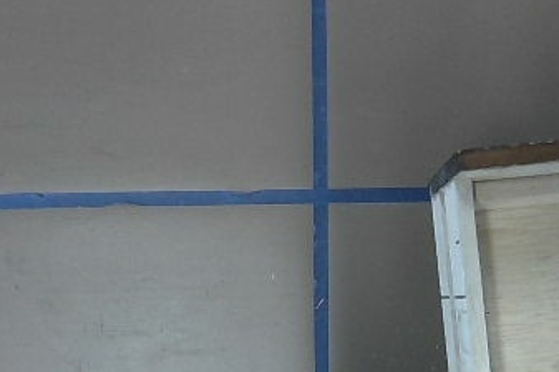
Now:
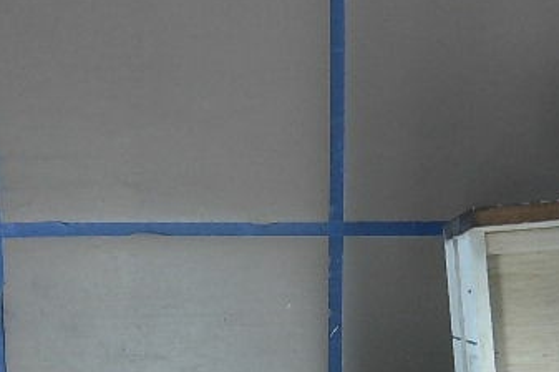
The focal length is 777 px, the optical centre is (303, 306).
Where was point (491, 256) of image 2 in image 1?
[480, 211]
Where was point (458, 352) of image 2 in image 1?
[447, 313]
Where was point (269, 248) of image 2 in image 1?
[251, 217]
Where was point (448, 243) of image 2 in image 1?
[435, 197]
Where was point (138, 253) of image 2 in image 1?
[116, 224]
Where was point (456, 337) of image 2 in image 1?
[445, 296]
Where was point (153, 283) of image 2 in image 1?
[132, 255]
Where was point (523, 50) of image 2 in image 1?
[510, 9]
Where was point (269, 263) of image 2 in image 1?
[252, 233]
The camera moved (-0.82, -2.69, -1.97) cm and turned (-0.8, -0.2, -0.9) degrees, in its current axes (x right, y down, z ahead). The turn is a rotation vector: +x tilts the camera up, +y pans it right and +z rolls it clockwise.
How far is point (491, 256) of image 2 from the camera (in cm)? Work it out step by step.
In image 1: (480, 211)
Lens distortion: small
With the camera's turn undone = (480, 211) rotated by (0.8, 0.2, 0.9) degrees = (485, 203)
Disparity in y = 203 − 256 = -53 px
Pixels from centre = 203 − 306 = -103 px
Depth = (focal length × move down − pixels from centre × move ahead) / disparity = (777 × (-2.69) − (-103) × (-1.97)) / (-53) = (-2090.13 − 202.91) / (-53) = -2293.04 / (-53) = 43.3 cm
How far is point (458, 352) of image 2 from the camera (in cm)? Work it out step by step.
In image 1: (447, 313)
Lens distortion: small
With the camera's turn undone = (447, 313) rotated by (0.8, 0.2, 0.9) degrees = (450, 304)
Disparity in y = 304 − 352 = -48 px
Pixels from centre = 304 − 306 = -2 px
Depth = (focal length × move down − pixels from centre × move ahead) / disparity = (777 × (-2.69) − (-2) × (-1.97)) / (-48) = (-2090.13 − 3.94) / (-48) = -2094.07 / (-48) = 43.6 cm
